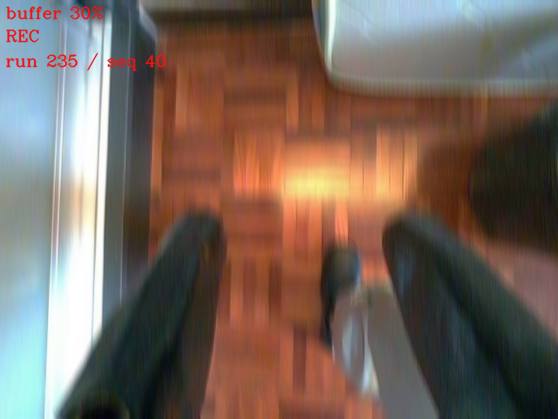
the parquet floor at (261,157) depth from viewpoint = 26.6 inches
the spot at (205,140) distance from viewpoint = 27.1 inches
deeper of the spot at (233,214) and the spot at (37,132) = the spot at (233,214)
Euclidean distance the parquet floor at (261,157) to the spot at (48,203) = 14.3 inches
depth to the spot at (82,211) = 23.4 inches
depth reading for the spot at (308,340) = 25.7 inches
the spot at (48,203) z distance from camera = 21.8 inches
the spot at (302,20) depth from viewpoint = 26.0 inches
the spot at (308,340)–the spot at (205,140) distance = 16.8 inches
